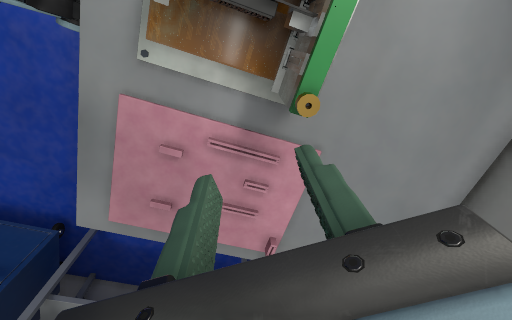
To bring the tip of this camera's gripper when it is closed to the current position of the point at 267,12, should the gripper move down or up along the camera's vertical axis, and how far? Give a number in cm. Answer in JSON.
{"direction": "up", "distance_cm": 13.4}

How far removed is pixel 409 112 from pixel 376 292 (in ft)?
1.149

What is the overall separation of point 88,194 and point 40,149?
113.8 cm

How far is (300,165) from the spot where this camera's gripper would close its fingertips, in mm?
32

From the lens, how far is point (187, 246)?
0.098 m

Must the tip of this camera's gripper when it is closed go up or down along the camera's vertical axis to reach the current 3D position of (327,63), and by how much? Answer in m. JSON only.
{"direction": "up", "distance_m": 0.089}

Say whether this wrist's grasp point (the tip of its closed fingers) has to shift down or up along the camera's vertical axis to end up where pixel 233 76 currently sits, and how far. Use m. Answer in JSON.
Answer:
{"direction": "up", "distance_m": 0.109}

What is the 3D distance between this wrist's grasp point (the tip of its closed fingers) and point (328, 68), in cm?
12.0

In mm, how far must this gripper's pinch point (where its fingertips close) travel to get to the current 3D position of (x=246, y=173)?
205

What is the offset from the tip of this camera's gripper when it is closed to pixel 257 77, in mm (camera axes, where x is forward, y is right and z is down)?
(150, 1, -108)

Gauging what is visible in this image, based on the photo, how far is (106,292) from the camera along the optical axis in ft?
5.000

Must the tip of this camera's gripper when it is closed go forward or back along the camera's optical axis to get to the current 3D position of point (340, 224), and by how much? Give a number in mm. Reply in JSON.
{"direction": "back", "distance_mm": 70}

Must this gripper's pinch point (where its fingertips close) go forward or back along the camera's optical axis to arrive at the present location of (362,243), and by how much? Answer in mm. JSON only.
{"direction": "back", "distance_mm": 94}

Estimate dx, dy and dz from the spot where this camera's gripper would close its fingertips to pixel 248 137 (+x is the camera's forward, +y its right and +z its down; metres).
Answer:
(0.181, -0.011, -0.039)

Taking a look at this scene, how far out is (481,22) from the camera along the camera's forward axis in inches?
11.45

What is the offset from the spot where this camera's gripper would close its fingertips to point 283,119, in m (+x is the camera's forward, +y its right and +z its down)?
(0.178, 0.036, -0.062)

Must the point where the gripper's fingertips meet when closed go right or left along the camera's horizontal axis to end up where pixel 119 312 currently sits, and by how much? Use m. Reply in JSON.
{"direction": "left", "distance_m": 0.035}

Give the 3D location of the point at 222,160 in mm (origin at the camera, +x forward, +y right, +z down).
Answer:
(346, -46, 1)

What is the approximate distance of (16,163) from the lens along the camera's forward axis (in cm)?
121.7

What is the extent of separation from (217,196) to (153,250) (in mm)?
1559
